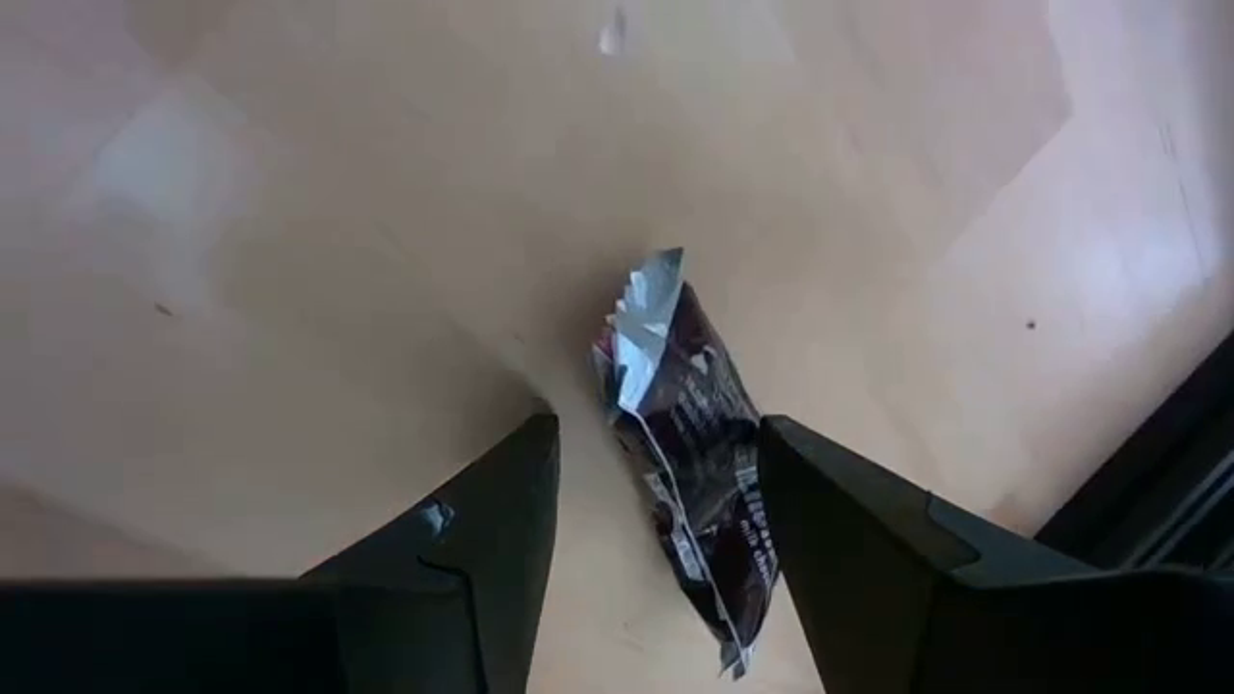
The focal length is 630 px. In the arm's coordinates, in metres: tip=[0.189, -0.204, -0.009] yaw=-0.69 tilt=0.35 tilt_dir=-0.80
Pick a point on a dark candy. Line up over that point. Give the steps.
Dark candy: pixel (685, 463)
Going straight down, the gripper lands at: (674, 448)
Offset right in the picture ≈ -0.001 m
Offset up in the picture ≈ 0.002 m
Picture right, in the arm's axes = (cos(yaw), sin(yaw)) = (cos(-0.69), sin(-0.69)) = (0.771, -0.637)
Picture up, in the arm's axes = (-sin(yaw), cos(yaw)) = (0.637, 0.771)
Move = offset right × picture right + offset up × picture up = -0.001 × (0.771, -0.637) + 0.002 × (0.637, 0.771) = (0.001, 0.002) m
New position = tip + move = (0.189, -0.204) + (0.001, 0.002) = (0.190, -0.202) m
Length of the move = √(0.001² + 0.002²) = 0.002 m
Lined up before moving (within 0.02 m)? 0.002 < 0.02, so yes
